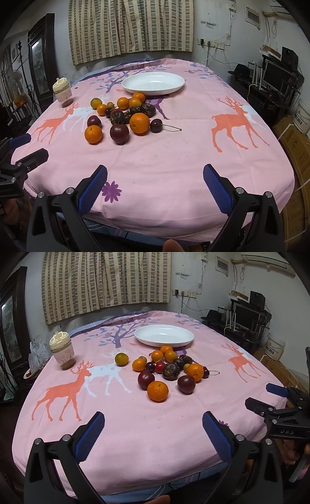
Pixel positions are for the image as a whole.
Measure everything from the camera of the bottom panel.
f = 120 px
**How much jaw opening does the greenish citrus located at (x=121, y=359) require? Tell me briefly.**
The greenish citrus located at (x=121, y=359) measures 4.3 centimetres across.

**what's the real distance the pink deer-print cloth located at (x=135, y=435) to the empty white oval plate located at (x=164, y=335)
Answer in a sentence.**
A string stretched from the pink deer-print cloth located at (x=135, y=435) to the empty white oval plate located at (x=164, y=335) would measure 47.0 centimetres.

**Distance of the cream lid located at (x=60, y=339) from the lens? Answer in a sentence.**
The cream lid located at (x=60, y=339) lies at roughly 27.9 centimetres from the camera.

